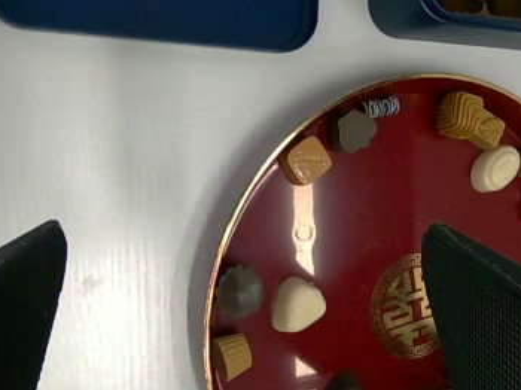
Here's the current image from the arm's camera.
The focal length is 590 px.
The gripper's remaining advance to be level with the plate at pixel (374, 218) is 13.3 cm.
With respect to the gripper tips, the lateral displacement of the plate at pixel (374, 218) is 8.0 cm to the right.
